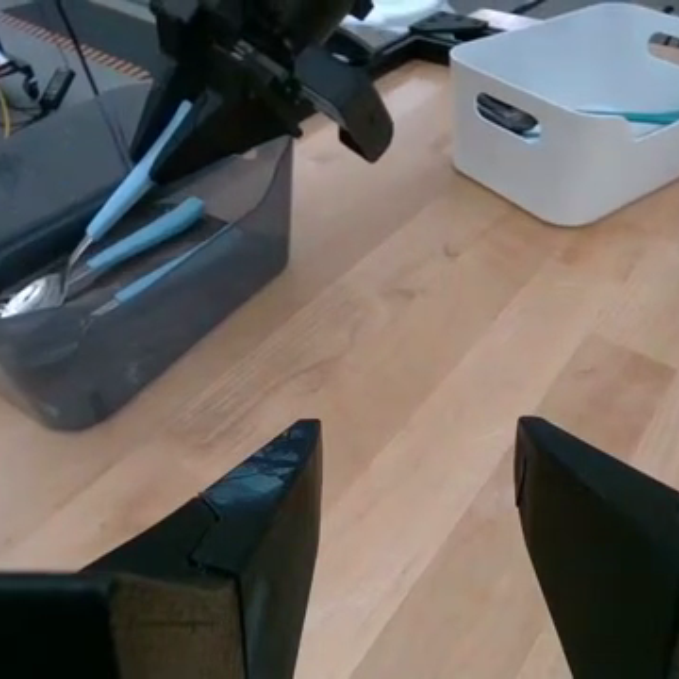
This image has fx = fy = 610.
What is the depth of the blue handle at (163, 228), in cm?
38.4
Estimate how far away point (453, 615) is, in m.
0.23
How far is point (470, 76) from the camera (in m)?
0.40
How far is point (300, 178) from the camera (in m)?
0.46
